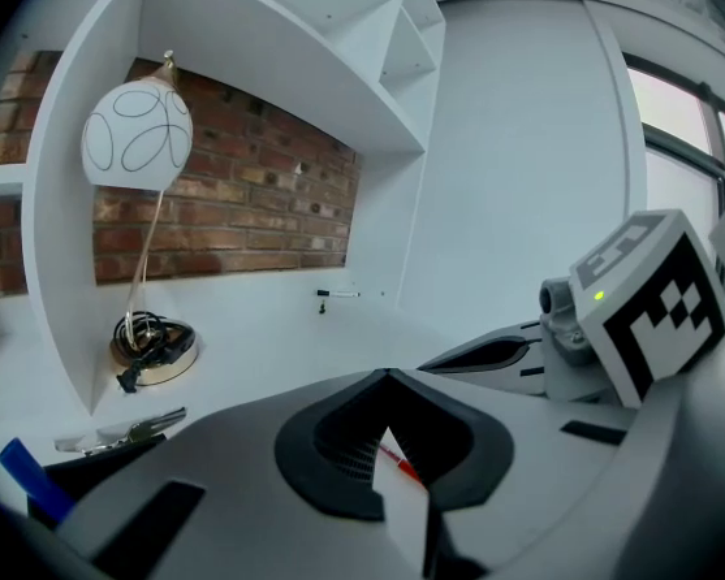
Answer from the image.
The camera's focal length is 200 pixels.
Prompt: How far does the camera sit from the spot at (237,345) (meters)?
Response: 0.320 meters

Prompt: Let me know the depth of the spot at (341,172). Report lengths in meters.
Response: 0.646 meters

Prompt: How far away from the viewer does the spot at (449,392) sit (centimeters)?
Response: 7.8 centimeters

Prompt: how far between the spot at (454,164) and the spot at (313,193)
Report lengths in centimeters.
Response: 44.6 centimeters

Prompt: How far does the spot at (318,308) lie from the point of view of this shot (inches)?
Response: 21.1 inches

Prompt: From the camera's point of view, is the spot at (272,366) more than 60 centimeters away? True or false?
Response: False

